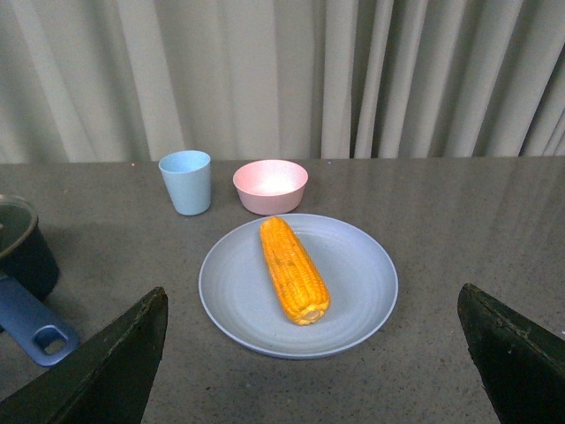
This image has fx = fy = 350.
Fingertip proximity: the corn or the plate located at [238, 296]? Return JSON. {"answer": "corn"}
